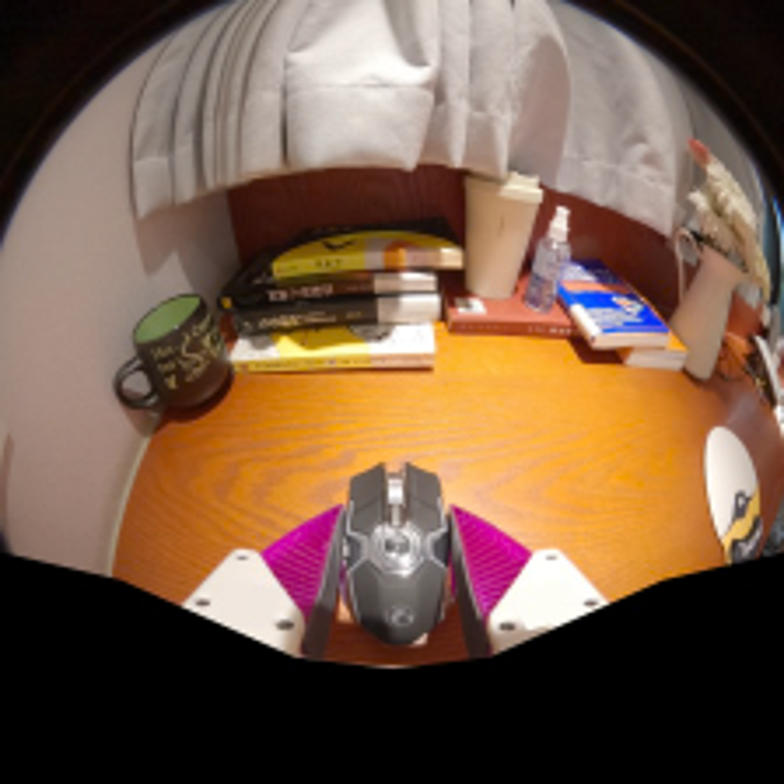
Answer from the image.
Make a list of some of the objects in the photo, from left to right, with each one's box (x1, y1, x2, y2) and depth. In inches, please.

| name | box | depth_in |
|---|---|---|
| black mug | [116, 294, 231, 410] | 8.3 |
| book | [217, 259, 438, 312] | 11.9 |
| book | [231, 326, 438, 371] | 11.5 |
| book | [231, 294, 441, 336] | 11.7 |
| book | [270, 217, 462, 280] | 12.1 |
| book | [441, 270, 578, 340] | 13.3 |
| white tumbler | [466, 172, 542, 298] | 10.7 |
| clear spray bottle | [525, 206, 570, 312] | 11.3 |
| book | [556, 259, 668, 350] | 12.9 |

